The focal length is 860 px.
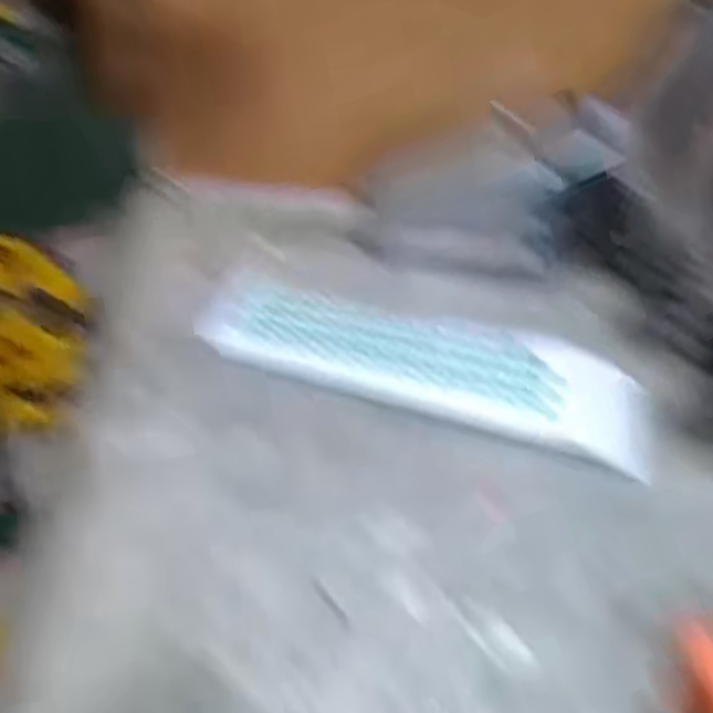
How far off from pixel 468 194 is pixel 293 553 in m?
0.247

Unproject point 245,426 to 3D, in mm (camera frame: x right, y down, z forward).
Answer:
(-52, 33, 403)

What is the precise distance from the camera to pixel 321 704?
0.309m

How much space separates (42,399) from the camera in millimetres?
1341

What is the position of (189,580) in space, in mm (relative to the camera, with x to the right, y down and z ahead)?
(-66, 88, 337)

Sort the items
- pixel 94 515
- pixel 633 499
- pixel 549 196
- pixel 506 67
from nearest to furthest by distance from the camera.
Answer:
pixel 94 515, pixel 633 499, pixel 549 196, pixel 506 67

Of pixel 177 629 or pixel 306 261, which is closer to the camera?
pixel 177 629

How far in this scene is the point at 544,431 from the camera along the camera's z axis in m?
0.423

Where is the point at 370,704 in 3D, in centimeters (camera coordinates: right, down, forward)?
(0.5, 12.7, 31.2)

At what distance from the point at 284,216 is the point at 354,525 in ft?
0.793

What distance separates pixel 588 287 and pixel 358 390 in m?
0.158

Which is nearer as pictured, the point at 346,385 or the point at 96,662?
the point at 96,662

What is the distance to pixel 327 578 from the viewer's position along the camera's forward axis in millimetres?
350

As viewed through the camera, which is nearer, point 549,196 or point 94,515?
point 94,515

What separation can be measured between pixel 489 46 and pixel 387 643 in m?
0.415

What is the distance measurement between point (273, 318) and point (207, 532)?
135mm

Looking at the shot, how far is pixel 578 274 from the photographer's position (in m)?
0.494

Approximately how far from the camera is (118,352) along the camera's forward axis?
427 mm

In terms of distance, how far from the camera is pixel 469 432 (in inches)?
16.45

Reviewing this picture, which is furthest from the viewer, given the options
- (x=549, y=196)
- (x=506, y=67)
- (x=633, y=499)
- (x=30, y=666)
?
(x=506, y=67)

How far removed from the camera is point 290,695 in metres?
0.308

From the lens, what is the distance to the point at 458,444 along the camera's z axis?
41.1 cm

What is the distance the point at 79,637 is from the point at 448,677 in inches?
5.41
